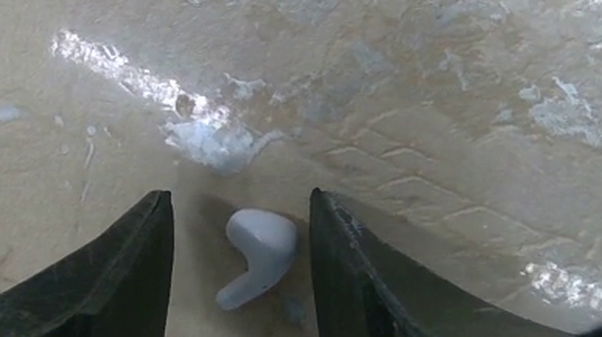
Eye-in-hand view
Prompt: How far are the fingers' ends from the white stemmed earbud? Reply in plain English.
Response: 0.011 m in a straight line.

